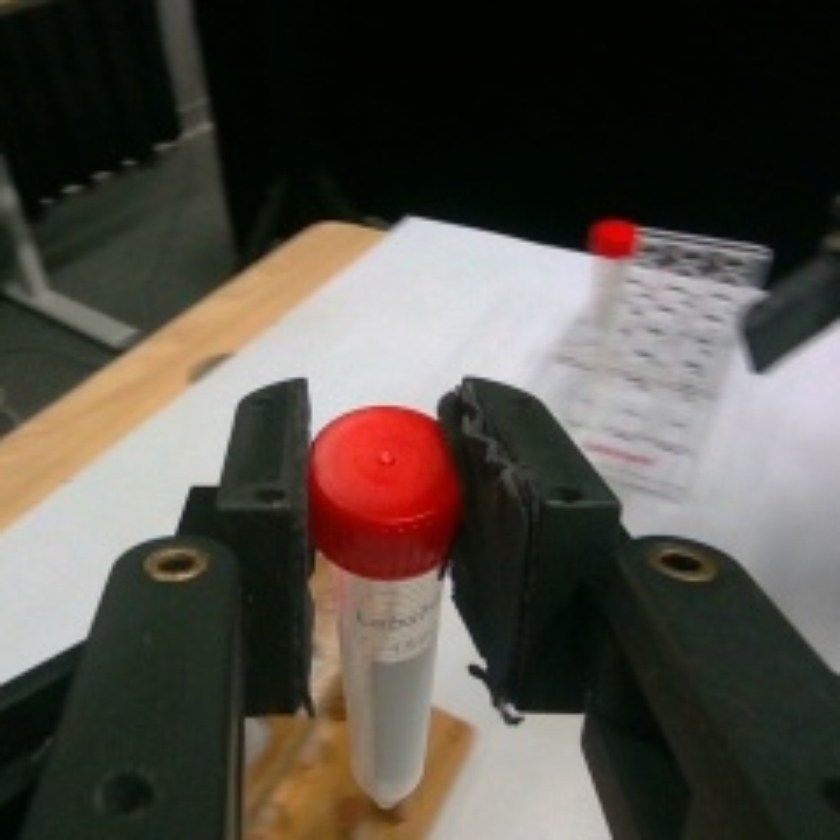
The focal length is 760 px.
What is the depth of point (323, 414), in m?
0.48
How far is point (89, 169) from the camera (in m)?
2.43
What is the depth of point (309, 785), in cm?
28.8
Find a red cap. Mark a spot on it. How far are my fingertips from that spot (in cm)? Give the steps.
Where the fingertips would meet: pixel (376, 471), depth ≈ 11.4 cm
Red cap: pixel (386, 484), depth ≈ 8.2 cm
Ahead = object depth - fingertip depth = 8.2 - 11.4 = -3.2 cm
Right of the fingertips ≈ -0.1 cm
Down from the fingertips ≈ -0.1 cm
Distance = √(ahead² + right² + down²) = √((-3.2)² + (-0.1)² + (-0.1)²) = 3.2 cm
